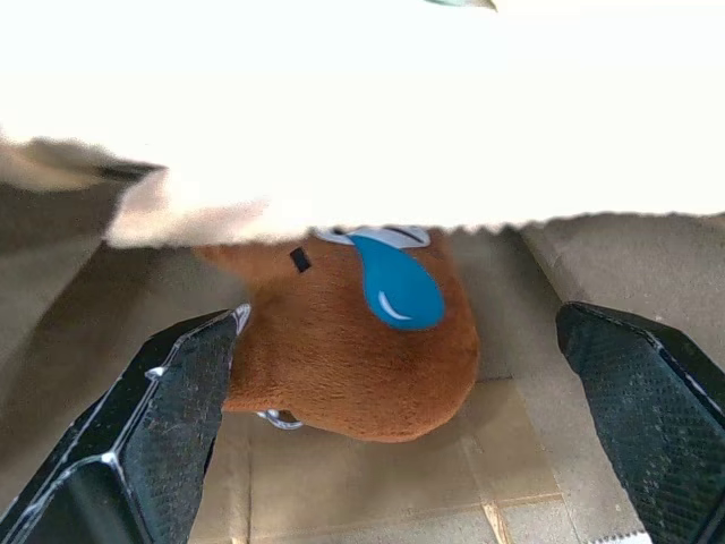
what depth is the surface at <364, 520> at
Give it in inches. 5.1 in.
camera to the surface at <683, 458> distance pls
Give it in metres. 0.068 m.
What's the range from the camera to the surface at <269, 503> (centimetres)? 13.0 cm.
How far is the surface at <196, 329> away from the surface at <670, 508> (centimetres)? 8.6 cm.
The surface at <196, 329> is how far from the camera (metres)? 0.084 m.
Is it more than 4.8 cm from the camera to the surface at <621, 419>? Yes.
